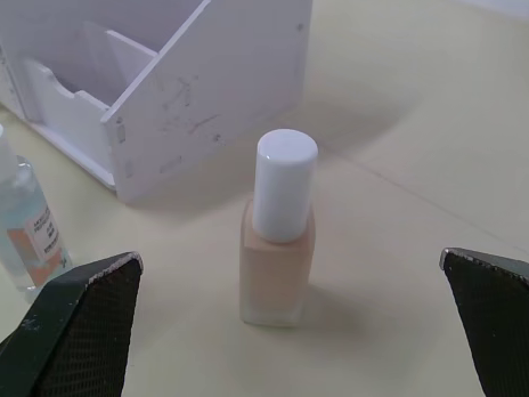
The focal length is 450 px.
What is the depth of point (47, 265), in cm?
22.7
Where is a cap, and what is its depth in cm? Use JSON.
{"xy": [287, 151], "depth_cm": 17.3}
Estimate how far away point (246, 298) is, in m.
0.223
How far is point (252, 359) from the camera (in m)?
0.225
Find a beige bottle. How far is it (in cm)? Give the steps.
Pixel: (277, 233)
Opposite edges: (242, 225), (313, 230)
Apparent size = sqrt((313 - 242)**2 + (230 - 225)**2) = 71 px
Physical size ~ 3.2 cm
Distance = focal length * physical size / apparent size = 450 * 3.2 / 71 = 20.3 cm
